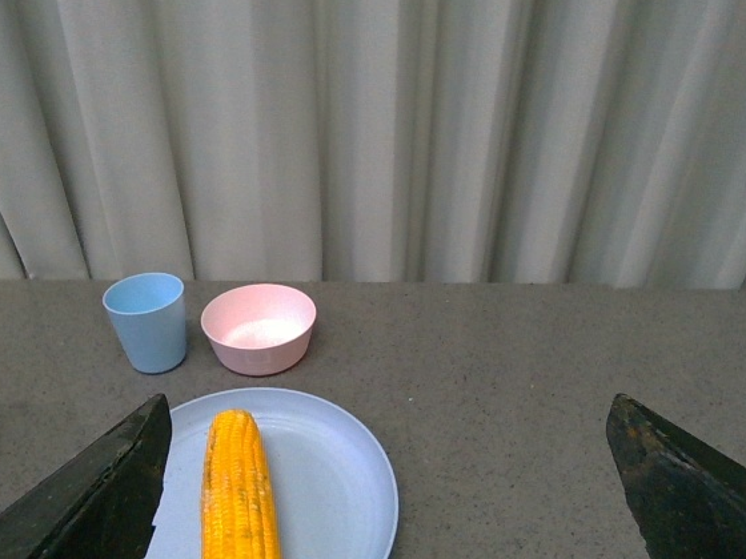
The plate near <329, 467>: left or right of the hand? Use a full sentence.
The side of the gripper that the plate near <329, 467> is on is the left.
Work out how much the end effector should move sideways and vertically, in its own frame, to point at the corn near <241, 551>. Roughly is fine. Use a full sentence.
The in-plane displacement from the gripper axis to the corn near <241, 551> amounts to 6cm to the left and 23cm down.
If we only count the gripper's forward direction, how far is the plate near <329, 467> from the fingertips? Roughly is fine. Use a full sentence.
In the pointing direction, the distance still to close between the jaws and the plate near <329, 467> is 22cm.
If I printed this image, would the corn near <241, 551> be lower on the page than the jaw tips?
Yes.
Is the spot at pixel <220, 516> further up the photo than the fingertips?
No.
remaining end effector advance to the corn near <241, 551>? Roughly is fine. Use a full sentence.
For the fingertips to be even with the corn near <241, 551>, the arm must advance 12cm.
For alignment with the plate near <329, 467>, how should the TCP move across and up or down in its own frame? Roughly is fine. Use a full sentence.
To center the plate near <329, 467> on the tool axis, the gripper moves 1cm to the left and 27cm down.
